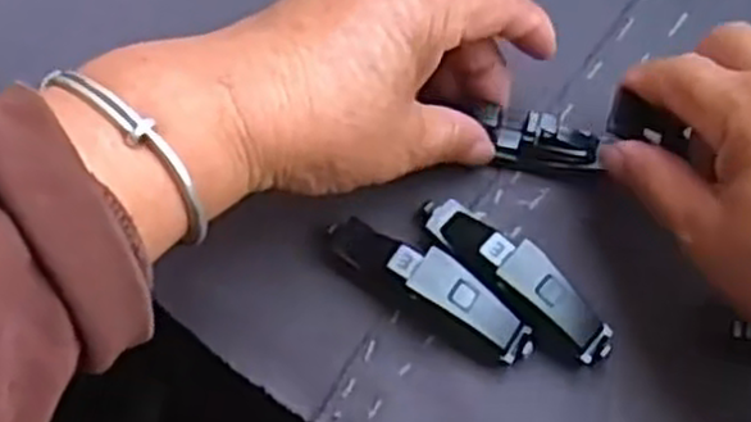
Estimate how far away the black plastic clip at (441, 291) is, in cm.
33.1
